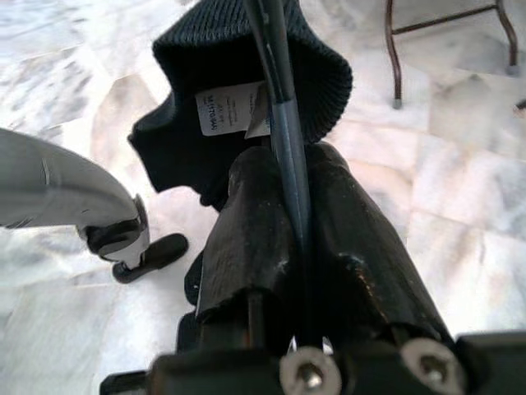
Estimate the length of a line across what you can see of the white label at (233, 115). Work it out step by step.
Physical span ≈ 1.8 cm
Edge pixels: (230, 86), (236, 132)
Apparent span = √((236 - 230)² + (132 - 86)²) = 46 px
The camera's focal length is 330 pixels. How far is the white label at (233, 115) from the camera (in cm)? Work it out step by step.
Depth = focal length · physical span / apparent span = 330 · 1.8 / 46 = 12.9 cm
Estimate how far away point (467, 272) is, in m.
0.74
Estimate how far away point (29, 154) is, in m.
0.29
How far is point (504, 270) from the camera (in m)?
0.74
